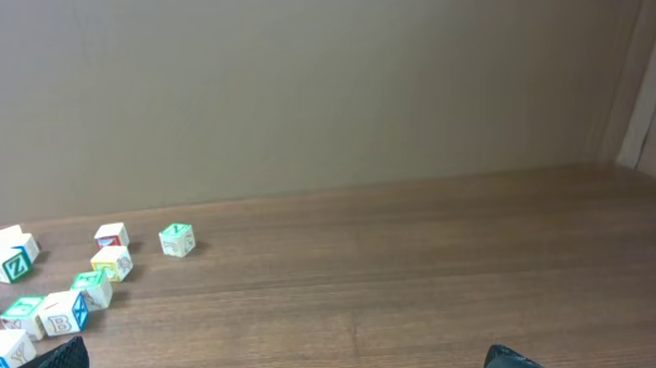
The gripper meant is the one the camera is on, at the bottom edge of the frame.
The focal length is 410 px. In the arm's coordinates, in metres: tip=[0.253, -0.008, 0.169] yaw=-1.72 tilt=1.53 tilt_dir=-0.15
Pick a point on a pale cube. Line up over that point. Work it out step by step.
Pale cube: at (5, 352)
Where the gripper would land: below the picture
Offset right in the picture ≈ -0.242 m
Offset up in the picture ≈ 0.173 m
Picture right, in the arm's axes = (cos(yaw), sin(yaw)) = (cos(-1.72), sin(-1.72)) = (-0.149, -0.989)
Picture up, in the arm's axes = (-sin(yaw), cos(yaw)) = (0.989, -0.149)
Move = offset right · picture right + offset up · picture up = -0.242 · (-0.149, -0.989) + 0.173 · (0.989, -0.149) = (0.207, 0.214) m
New position = tip + move = (0.253, -0.008) + (0.207, 0.214) = (0.460, 0.206) m
Distance to move = √(0.207² + 0.214²) = 0.298 m
Lined up already (within 0.02 m)? 0.298 ≥ 0.02, so no
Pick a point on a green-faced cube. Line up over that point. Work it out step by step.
Green-faced cube: at (179, 243)
Where the gripper would land: below the picture
Offset right in the picture ≈ -0.143 m
Offset up in the picture ≈ 0.351 m
Picture right, in the arm's axes = (cos(yaw), sin(yaw)) = (cos(-1.72), sin(-1.72)) = (-0.149, -0.989)
Picture up, in the arm's axes = (-sin(yaw), cos(yaw)) = (0.989, -0.149)
Move = offset right · picture right + offset up · picture up = -0.143 · (-0.149, -0.989) + 0.351 · (0.989, -0.149) = (0.368, 0.089) m
New position = tip + move = (0.253, -0.008) + (0.368, 0.089) = (0.621, 0.081) m
Distance to move = √(0.368² + 0.089²) = 0.379 m
Lined up already (within 0.02 m)? 0.379 ≥ 0.02, so no
